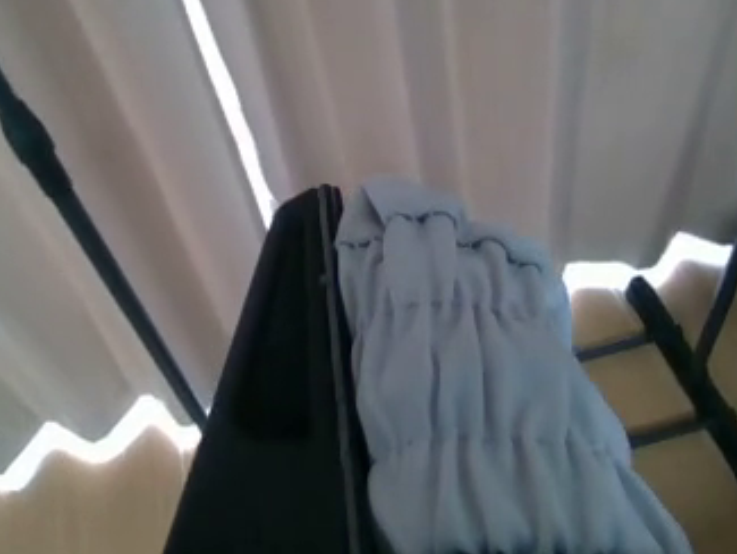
Question: Which sits closer to the camera, the point at x=12, y=319 or the point at x=627, y=362, in this frame?
Answer: The point at x=12, y=319

Question: Which sits closer to the camera, the point at x=205, y=123 or the point at x=493, y=187, in this frame?
Answer: The point at x=205, y=123

Question: the depth at the point at x=679, y=502 (m)?
Answer: 1.144 meters

Question: the point at x=125, y=337 further than 0.8 meters from cam
Yes or no?
Answer: Yes

